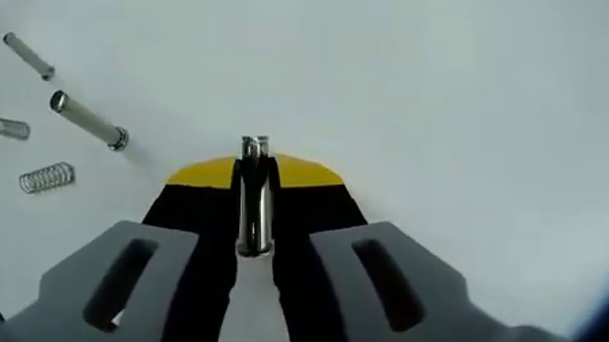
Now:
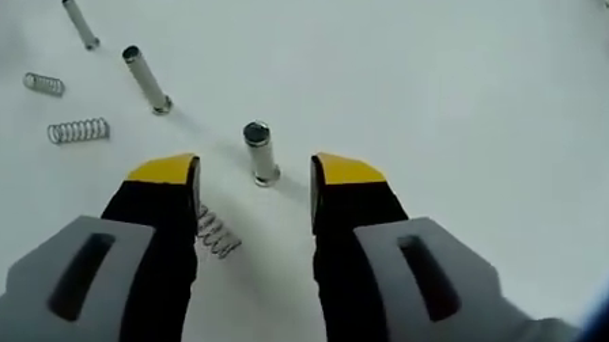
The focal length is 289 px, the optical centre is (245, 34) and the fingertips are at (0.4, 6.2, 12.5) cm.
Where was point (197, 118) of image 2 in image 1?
[153, 149]
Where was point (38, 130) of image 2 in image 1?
[13, 180]
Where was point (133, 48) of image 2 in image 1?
[60, 94]
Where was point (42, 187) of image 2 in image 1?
[28, 238]
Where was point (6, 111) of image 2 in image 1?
out of view
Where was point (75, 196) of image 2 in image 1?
[55, 240]
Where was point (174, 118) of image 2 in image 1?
[131, 152]
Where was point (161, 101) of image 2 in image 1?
[114, 136]
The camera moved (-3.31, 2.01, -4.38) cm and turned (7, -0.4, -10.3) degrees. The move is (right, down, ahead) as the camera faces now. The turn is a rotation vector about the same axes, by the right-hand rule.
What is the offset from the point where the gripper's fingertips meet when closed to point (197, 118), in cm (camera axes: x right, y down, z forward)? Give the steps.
In image 1: (153, 149)
Lens distortion: too large to triangulate
Estimated depth ≈ 19.1 cm
Right of the camera ≈ -3.3 cm
Down from the camera ≈ 5.8 cm
Offset = (right, down, depth) - fingertips = (-3.3, 5.8, 19.1) - (0.4, 6.2, 12.5) = (-3.7, -0.4, 6.6) cm
Between the fingers? no
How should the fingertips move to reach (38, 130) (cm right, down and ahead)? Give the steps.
In image 1: (13, 180)
Lens distortion: too large to triangulate
Estimated depth ≈ 19.1 cm
Right of the camera ≈ -17.7 cm
Down from the camera ≈ 8.3 cm
Offset = (right, down, depth) - fingertips = (-17.7, 8.3, 19.1) - (0.4, 6.2, 12.5) = (-18.1, 2.1, 6.6) cm
Between the fingers? no
